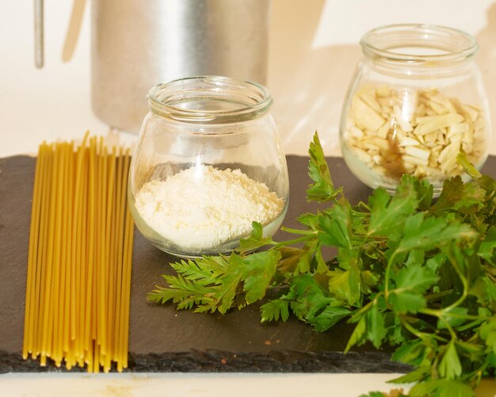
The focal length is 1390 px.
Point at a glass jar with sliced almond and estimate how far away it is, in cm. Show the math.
Pixel: (414, 105)
Edge pixels: (387, 188), (441, 28)
Span in the image = √((441 - 387)² + (188 - 28)²) = 169 px
Actual span ≈ 9.2 cm
Distance from the camera = focal length × actual span / span in the image = 1390 × 9.2 / 169 = 75.7 cm
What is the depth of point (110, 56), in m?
0.897
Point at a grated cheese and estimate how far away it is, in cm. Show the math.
Pixel: (206, 206)
Edge pixels: (136, 209), (284, 203)
Span in the image = √((284 - 136)² + (209 - 203)²) = 148 px
Actual span ≈ 7.2 cm
Distance from the camera = focal length × actual span / span in the image = 1390 × 7.2 / 148 = 67.6 cm
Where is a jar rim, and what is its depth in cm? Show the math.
Pixel: (210, 93)
Edge pixels: (148, 99), (272, 101)
Span in the image = √((272 - 148)² + (101 - 99)²) = 124 px
Actual span ≈ 6.3 cm
Distance from the camera = focal length × actual span / span in the image = 1390 × 6.3 / 124 = 70.6 cm
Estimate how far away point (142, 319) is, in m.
0.651
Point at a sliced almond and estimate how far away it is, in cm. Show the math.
Pixel: (438, 123)
Edge pixels: (413, 131), (462, 116)
Span in the image = √((462 - 413)² + (131 - 116)²) = 51 px
Actual span ≈ 2.7 cm
Distance from the camera = focal length × actual span / span in the image = 1390 × 2.7 / 51 = 73.6 cm
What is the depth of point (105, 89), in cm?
91.6
